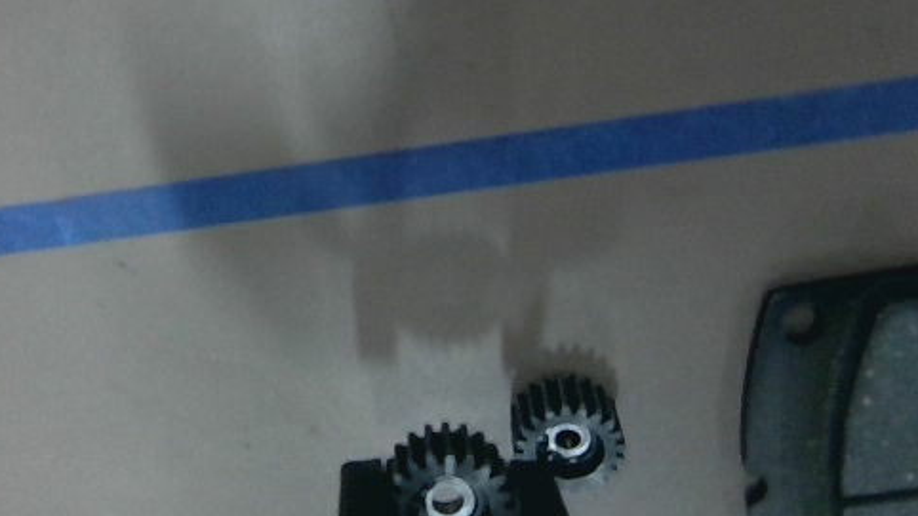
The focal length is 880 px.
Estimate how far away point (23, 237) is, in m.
0.172
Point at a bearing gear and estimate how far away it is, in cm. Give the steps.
Position in the image: (450, 473)
Endpoints: (397, 502), (507, 490)
Size in the image = sqrt((507 - 397)^2 + (502 - 490)^2) = 111 px
Actual size ≈ 1.9 cm
Distance = focal length * actual size / size in the image = 880 * 1.9 / 111 = 15.1 cm
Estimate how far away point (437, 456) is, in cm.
14.7
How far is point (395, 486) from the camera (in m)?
0.147
